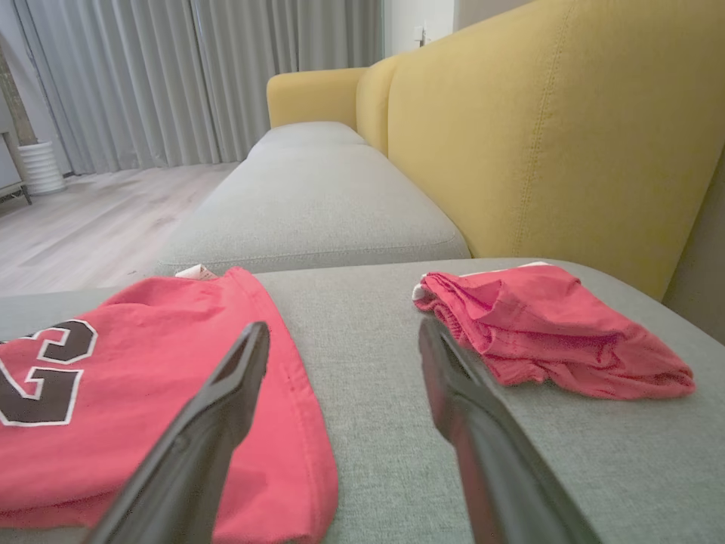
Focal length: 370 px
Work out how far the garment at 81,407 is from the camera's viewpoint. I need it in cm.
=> 20.5 cm
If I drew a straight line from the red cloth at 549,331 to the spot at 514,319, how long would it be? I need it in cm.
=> 2.2 cm
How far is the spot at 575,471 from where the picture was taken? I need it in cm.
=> 19.9 cm
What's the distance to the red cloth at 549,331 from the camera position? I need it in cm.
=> 24.1 cm
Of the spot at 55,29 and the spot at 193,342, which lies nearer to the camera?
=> the spot at 193,342
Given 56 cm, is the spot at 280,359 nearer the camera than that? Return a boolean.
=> true
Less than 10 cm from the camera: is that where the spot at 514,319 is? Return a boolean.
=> false
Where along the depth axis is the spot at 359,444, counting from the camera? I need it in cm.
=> 21.1 cm
